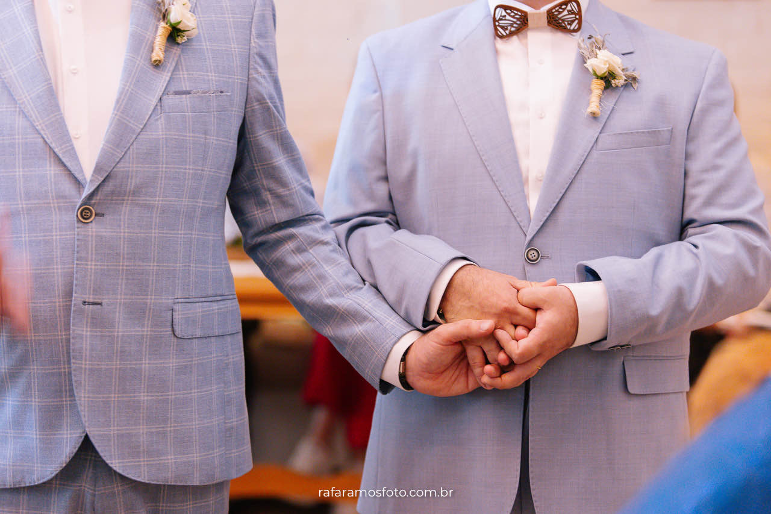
The distance between the lens and the dried flower sprig at [603, 70] is 4.6 ft.
The distance between the lens and the white shirt cuff at [589, 311] is 4.4 ft.
The distance between the lens and the wristwatch at [404, 371] is 4.6 ft.
The distance between the lens and the spot at [702, 114] is 4.7 ft.
